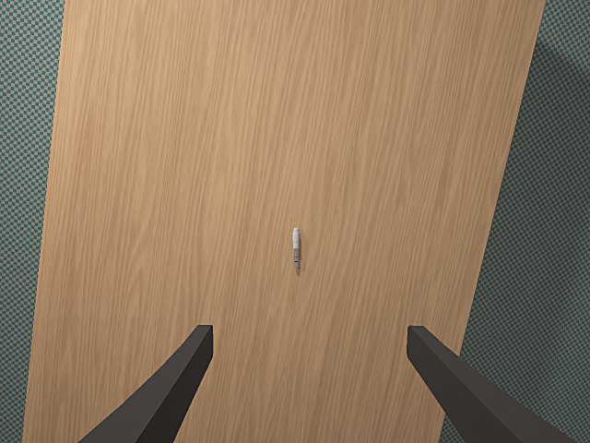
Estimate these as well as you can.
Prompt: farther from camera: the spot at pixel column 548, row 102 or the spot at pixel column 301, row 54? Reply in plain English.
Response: The spot at pixel column 548, row 102, it's more distant.

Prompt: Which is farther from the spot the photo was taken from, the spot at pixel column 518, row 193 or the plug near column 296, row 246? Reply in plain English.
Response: The more distant is the spot at pixel column 518, row 193.

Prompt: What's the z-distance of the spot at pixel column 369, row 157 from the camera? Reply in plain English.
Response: 416 millimetres from the camera.

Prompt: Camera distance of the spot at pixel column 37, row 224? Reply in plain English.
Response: Close to 1105 millimetres.

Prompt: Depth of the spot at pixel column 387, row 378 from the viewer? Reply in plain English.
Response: Approximately 453 millimetres.

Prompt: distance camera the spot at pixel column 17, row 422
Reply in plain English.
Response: About 1180 millimetres.

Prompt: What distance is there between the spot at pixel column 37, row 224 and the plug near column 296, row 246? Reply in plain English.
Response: Roughly 1259 millimetres.

